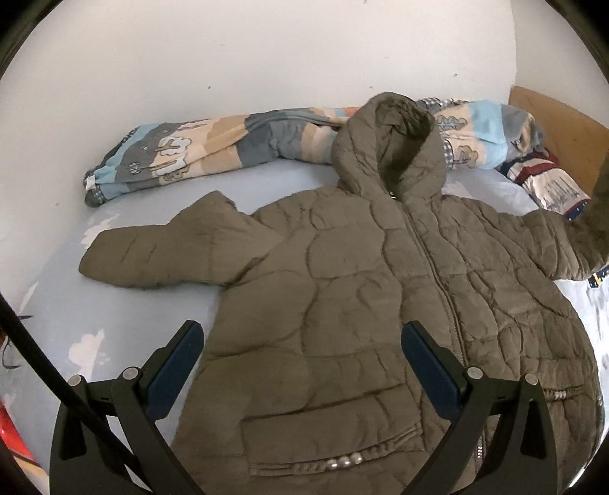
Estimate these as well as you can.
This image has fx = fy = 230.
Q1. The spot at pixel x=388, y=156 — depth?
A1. Approx. 49.5 centimetres.

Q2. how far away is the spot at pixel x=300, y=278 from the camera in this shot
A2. Approx. 26.5 centimetres.

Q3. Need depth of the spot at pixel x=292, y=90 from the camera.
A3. Approx. 84.7 centimetres.

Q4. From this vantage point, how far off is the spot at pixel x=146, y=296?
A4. Approx. 29.7 centimetres.

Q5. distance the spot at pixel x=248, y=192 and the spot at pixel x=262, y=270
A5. Approx. 29.5 centimetres.

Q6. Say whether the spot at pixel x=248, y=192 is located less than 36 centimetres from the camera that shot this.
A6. No.

